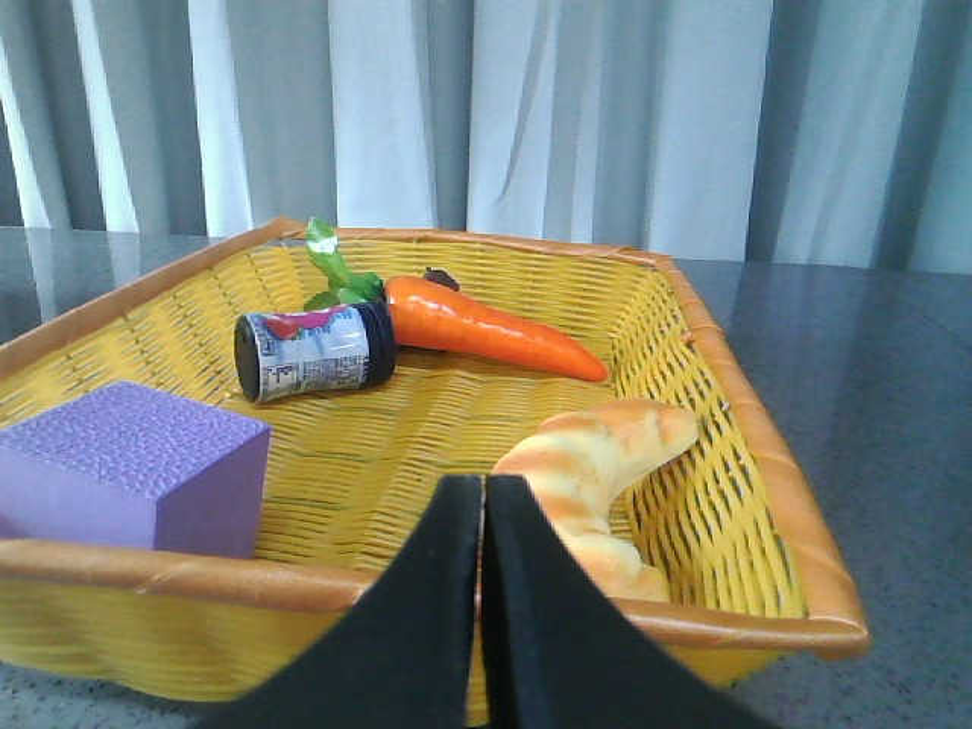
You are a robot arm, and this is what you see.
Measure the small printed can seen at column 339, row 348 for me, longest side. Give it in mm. 85 mm
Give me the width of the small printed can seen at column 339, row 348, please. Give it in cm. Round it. 4 cm
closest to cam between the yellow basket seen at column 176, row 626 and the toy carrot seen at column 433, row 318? The yellow basket
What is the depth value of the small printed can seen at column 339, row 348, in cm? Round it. 40 cm
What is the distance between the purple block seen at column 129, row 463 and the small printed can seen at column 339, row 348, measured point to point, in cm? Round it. 18 cm
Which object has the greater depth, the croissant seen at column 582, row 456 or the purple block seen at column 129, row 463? The croissant
